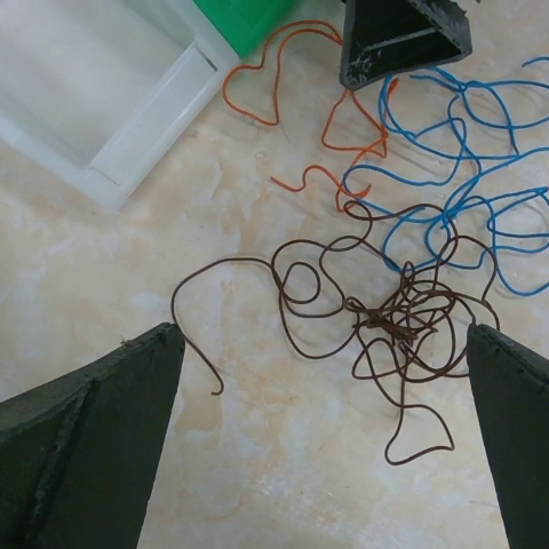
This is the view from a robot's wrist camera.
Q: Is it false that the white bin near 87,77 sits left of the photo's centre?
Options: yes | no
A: no
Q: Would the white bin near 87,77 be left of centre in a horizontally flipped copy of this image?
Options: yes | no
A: no
